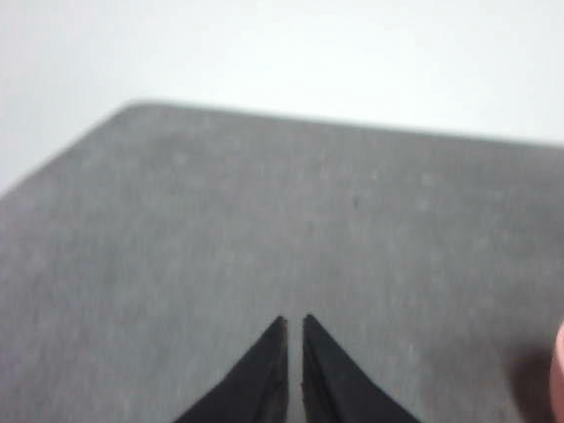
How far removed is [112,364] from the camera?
0.904ft

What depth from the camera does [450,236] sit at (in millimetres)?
438

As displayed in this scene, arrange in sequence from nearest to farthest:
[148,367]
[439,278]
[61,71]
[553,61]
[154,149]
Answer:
[148,367] < [439,278] < [154,149] < [553,61] < [61,71]

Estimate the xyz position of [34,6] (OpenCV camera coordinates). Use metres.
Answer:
(-0.368, -0.305, 0.688)

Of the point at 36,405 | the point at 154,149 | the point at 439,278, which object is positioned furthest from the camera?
the point at 154,149

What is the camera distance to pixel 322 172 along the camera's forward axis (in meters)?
0.552

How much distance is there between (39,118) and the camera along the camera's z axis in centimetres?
75.7

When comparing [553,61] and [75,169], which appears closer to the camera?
[75,169]

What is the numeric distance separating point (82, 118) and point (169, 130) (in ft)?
0.657

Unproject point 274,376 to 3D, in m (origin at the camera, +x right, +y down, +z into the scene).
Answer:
(-0.002, 0.034, 0.092)

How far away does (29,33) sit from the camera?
0.706m

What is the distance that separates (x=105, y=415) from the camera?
9.64 inches

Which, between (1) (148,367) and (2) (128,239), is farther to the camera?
(2) (128,239)

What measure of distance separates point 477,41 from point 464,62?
0.033m

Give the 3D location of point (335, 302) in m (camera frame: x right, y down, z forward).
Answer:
(0.041, 0.069, 0.339)

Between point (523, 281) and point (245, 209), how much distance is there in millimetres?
263

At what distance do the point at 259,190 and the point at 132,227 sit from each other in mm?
143

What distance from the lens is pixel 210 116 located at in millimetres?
723

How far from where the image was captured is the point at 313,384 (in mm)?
97

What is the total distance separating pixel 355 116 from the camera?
72.6 cm

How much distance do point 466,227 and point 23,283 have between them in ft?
1.304

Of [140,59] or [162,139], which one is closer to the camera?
[162,139]

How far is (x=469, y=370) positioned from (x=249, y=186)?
299mm
